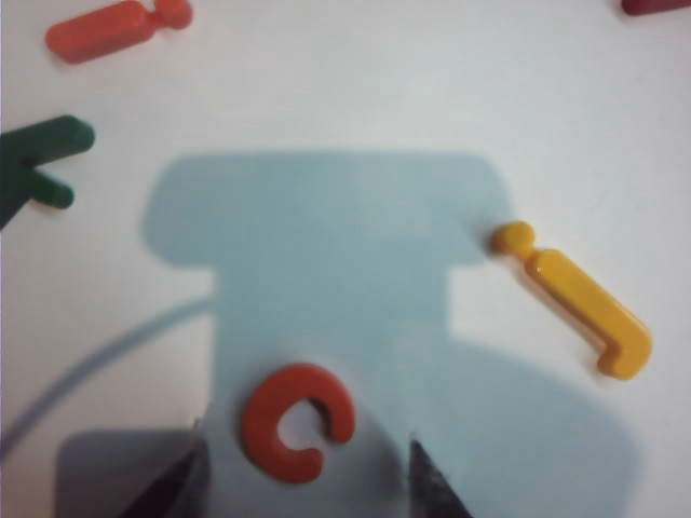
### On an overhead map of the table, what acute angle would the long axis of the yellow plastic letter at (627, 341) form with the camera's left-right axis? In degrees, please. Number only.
51

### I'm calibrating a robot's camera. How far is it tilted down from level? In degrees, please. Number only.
86

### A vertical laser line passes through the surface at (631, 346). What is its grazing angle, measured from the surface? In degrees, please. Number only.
88

